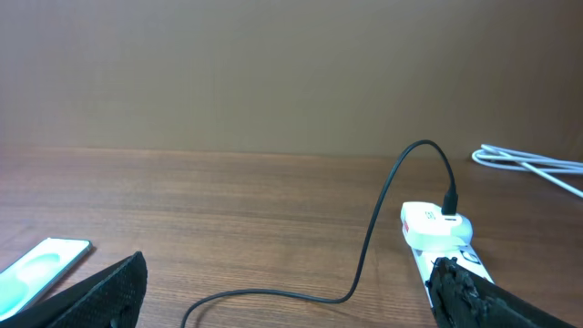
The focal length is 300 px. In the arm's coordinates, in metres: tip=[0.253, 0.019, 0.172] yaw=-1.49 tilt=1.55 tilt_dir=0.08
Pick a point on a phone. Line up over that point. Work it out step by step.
Phone: at (36, 264)
Going straight down, the gripper lands: below the picture
Error right in the picture ≈ -0.302 m
Error up in the picture ≈ 0.189 m
Picture right, in the arm's axes = (cos(yaw), sin(yaw)) = (cos(-1.49), sin(-1.49)) = (0.081, -0.997)
Picture up, in the arm's axes = (-sin(yaw), cos(yaw)) = (0.997, 0.081)
Move = error right * picture right + error up * picture up = -0.302 * (0.081, -0.997) + 0.189 * (0.997, 0.081) = (0.164, 0.316) m
Target = tip + move = (0.253, 0.019) + (0.164, 0.316) = (0.417, 0.335) m
Distance to move = sqrt(0.164^2 + 0.316^2) = 0.356 m
Already lined up (within 0.02 m)? 0.356 >= 0.02, so no
